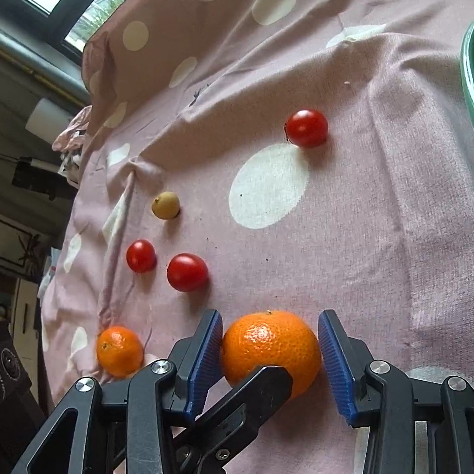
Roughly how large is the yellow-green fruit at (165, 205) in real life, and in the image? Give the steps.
Actual size ≈ 2.5 cm
Opposite edges: (165, 191), (165, 219)
Apparent size = 219 - 191 = 28 px
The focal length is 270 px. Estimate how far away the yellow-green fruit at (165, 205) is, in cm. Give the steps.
Distance = focal length · actual size / apparent size = 270 · 2.5 / 28 = 24.1 cm
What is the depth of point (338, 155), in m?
0.17
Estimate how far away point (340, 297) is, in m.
0.13
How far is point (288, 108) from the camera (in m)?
0.19
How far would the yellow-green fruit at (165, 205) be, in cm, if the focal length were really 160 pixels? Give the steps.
Distance = focal length · actual size / apparent size = 160 · 2.5 / 28 = 14.3 cm
